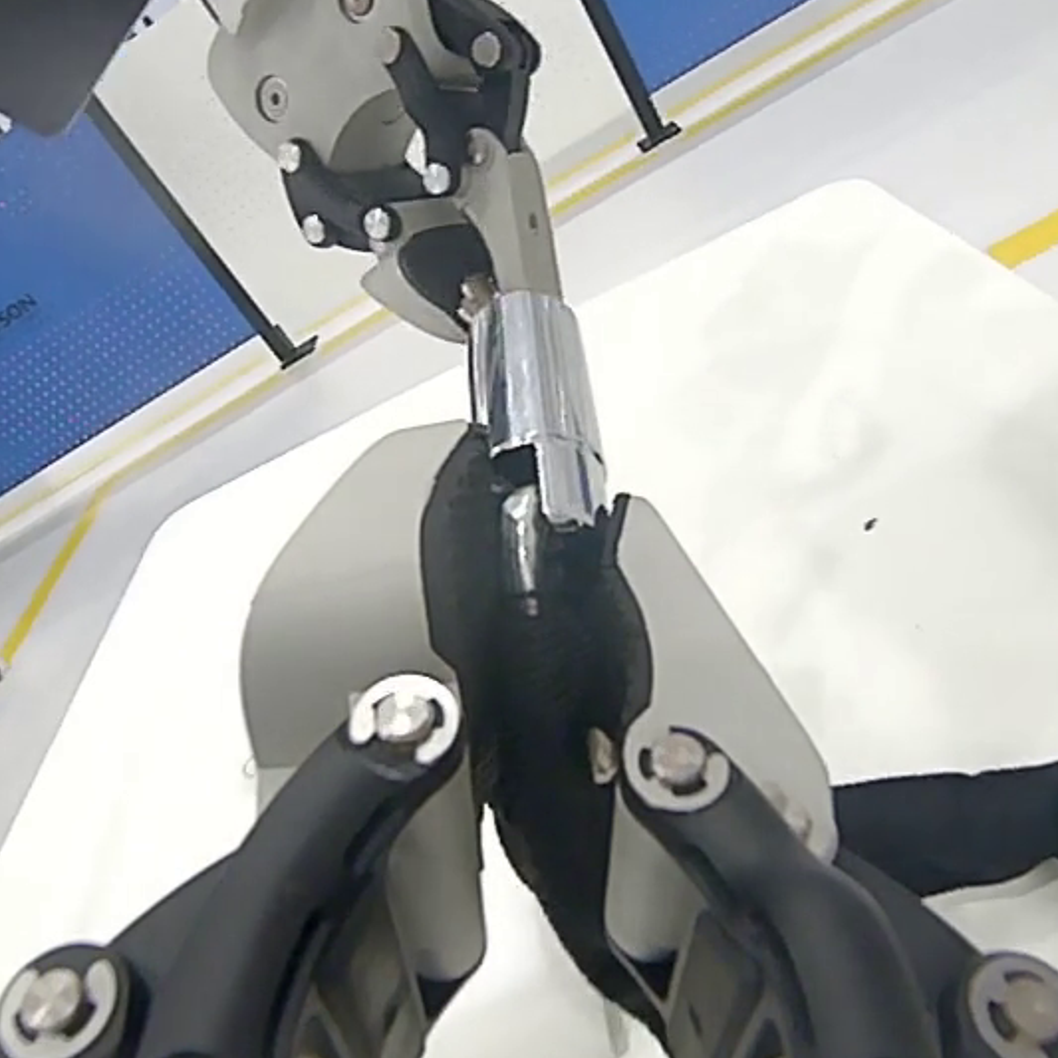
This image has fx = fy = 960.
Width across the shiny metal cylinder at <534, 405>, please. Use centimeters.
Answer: 1.6 centimeters
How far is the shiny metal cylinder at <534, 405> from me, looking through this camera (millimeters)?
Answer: 125 millimeters
